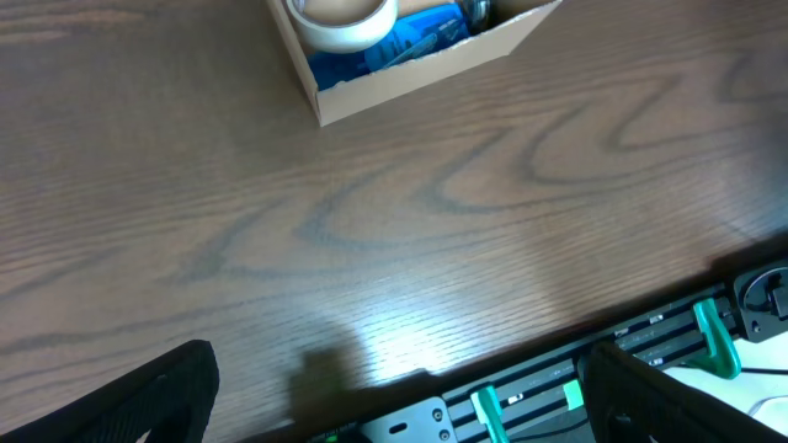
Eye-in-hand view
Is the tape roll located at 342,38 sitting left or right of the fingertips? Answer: Left
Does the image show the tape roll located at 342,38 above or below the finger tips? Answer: Above
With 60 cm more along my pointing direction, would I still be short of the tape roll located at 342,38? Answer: No
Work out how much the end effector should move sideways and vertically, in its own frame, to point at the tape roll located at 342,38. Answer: 4.3 cm left, then 6.5 cm up
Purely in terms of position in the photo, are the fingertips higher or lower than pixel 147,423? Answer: Higher
